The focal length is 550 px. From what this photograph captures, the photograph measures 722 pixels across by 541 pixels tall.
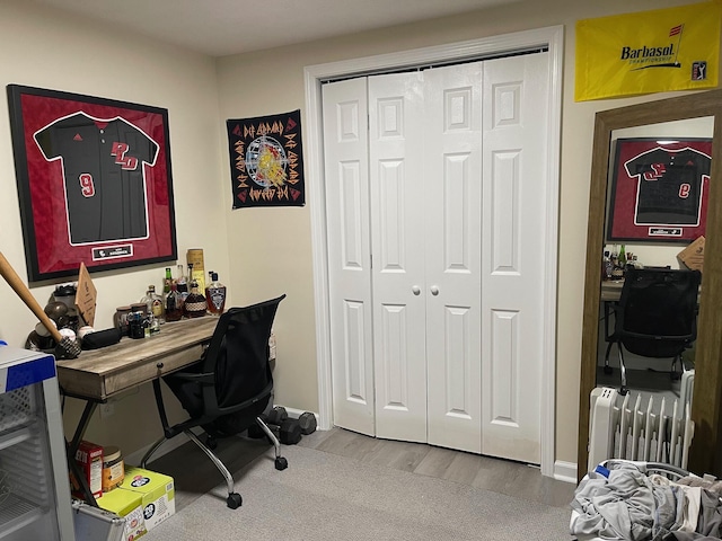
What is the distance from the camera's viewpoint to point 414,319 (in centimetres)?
311

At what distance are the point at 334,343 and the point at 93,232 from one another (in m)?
1.48

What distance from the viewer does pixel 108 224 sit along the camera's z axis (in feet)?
9.05

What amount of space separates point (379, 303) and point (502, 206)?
89 cm

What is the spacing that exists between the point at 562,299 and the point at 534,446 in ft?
2.69

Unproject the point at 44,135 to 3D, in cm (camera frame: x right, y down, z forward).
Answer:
(-142, -60, 246)

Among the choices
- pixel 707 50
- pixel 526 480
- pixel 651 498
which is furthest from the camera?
pixel 526 480

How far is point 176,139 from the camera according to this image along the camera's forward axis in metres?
3.14

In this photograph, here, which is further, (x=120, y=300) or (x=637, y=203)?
(x=120, y=300)

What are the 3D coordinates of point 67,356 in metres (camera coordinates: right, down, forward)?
(-1.24, 0.37, 2.33)

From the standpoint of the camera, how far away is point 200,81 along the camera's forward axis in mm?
3295

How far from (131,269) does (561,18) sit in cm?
245

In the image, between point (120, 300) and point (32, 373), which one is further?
point (120, 300)

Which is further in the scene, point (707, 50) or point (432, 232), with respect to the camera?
point (432, 232)

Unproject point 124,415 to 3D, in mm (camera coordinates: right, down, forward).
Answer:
(-1246, 764, 2904)

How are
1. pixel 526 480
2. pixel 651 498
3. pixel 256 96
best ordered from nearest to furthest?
pixel 651 498, pixel 526 480, pixel 256 96

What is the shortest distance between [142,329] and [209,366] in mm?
433

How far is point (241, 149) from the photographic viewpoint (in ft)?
11.1

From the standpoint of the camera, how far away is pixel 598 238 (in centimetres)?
247

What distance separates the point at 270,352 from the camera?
334 cm

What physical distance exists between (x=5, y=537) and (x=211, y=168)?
215 cm

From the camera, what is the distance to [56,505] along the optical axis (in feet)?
6.70

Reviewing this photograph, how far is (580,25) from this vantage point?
2.47m
